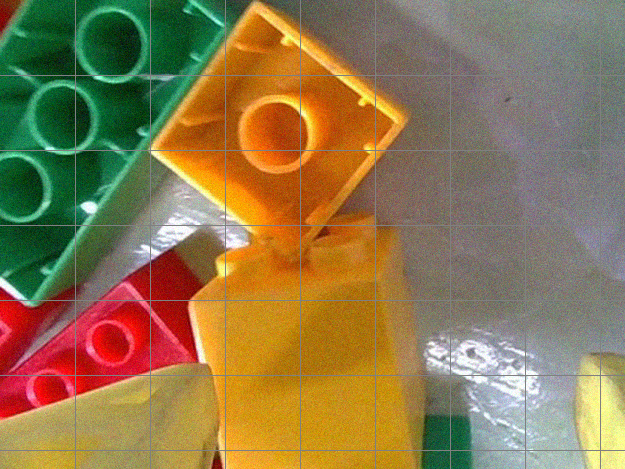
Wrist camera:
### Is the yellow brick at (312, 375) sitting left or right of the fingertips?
Left.

